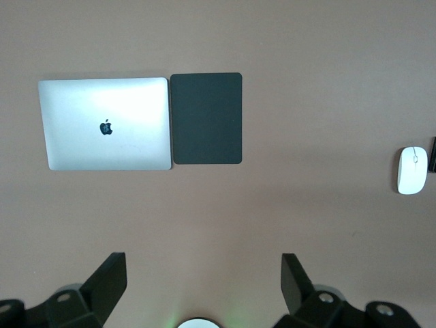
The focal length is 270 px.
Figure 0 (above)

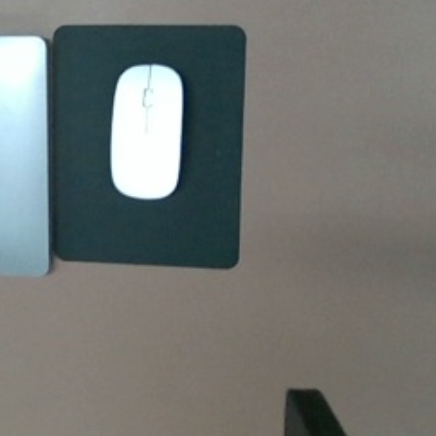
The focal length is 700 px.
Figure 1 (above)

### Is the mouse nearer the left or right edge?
Left.

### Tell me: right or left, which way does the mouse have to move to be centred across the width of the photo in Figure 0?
Left.

